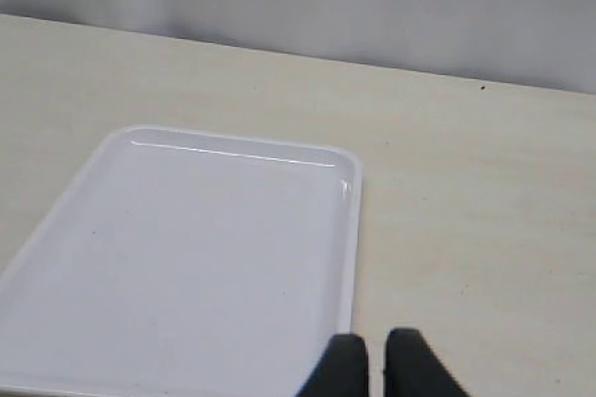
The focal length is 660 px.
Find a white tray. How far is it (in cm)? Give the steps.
Position in the image: (182, 282)
Opposite edges: (19, 253), (352, 288)
Size in pixels = sqrt((352 - 19)**2 + (288 - 253)**2) = 335 px
Actual size ~ 19.4 cm
Distance from the camera = focal length * actual size / size in pixels = 660 * 19.4 / 335 = 38.2 cm
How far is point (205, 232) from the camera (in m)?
0.43
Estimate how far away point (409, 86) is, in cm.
64.0
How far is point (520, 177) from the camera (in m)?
0.52
